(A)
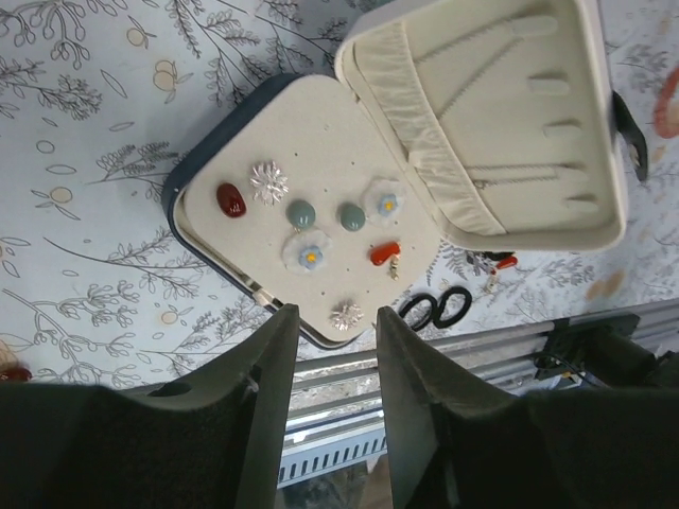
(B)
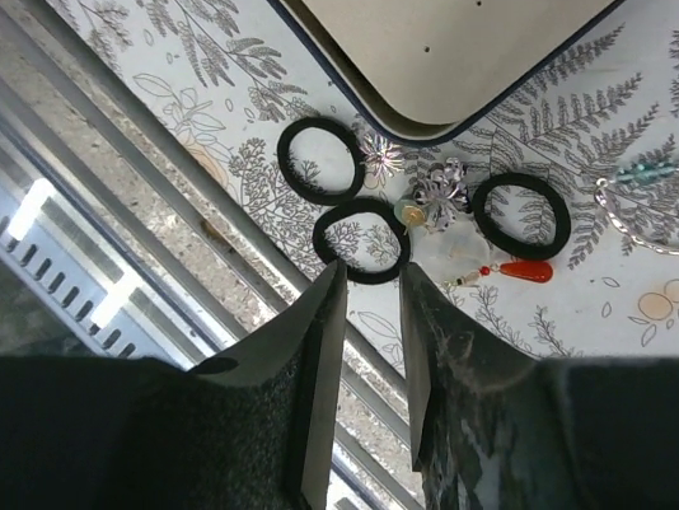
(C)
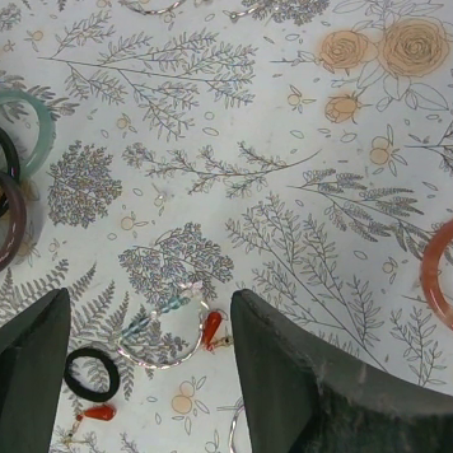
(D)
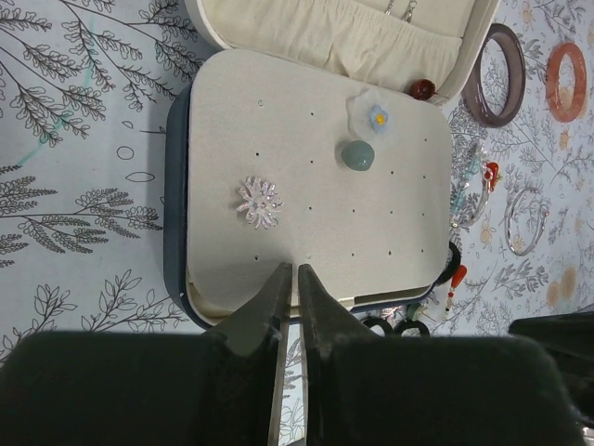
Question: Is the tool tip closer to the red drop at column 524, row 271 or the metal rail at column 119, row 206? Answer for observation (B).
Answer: the red drop

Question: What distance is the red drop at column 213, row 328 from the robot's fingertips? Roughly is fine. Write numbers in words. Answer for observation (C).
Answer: one hundred sixty-six millimetres

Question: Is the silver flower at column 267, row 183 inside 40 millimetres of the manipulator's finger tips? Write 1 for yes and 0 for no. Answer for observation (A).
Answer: 0

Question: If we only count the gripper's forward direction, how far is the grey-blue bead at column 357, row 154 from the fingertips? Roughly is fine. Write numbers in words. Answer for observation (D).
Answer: forty-seven millimetres

